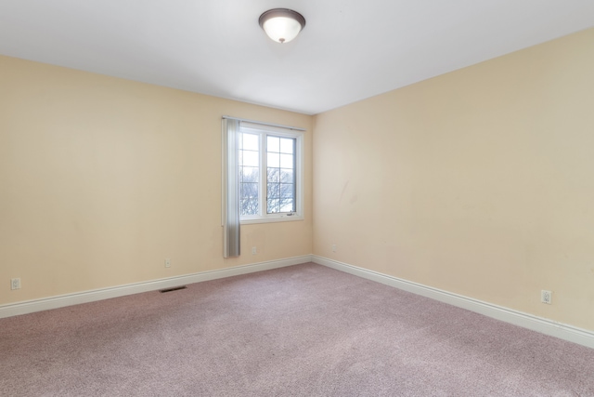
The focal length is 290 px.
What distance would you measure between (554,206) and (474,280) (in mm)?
1037

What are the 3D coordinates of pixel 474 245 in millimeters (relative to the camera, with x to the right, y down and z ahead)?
(1907, 508, 3150)

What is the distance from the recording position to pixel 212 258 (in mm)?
4262

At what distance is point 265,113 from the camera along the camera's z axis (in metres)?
4.71

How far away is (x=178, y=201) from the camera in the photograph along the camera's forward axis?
3.98 meters

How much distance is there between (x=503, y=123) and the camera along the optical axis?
9.55 ft

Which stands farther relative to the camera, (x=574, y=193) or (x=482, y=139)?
(x=482, y=139)

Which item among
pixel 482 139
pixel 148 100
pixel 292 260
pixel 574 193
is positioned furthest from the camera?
pixel 292 260

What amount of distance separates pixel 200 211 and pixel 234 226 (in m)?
0.52

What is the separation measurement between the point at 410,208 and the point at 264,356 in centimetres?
251

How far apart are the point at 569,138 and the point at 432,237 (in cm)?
157

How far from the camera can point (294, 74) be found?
3.39m

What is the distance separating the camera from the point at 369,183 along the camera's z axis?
4.27 meters

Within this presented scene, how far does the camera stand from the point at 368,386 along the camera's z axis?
193 cm

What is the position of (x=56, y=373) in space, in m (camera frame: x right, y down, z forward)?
(-1.69, 1.22, 2.06)

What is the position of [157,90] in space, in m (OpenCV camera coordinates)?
(-1.80, -1.39, 3.78)

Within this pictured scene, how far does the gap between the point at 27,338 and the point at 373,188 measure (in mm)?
4052

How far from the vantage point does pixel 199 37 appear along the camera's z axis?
2598 mm

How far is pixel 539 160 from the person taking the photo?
269 centimetres

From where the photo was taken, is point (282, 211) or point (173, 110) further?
point (282, 211)

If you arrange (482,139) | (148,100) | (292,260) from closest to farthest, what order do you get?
(482,139) → (148,100) → (292,260)

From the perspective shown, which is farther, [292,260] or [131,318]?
[292,260]

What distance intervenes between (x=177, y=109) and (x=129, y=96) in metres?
0.57
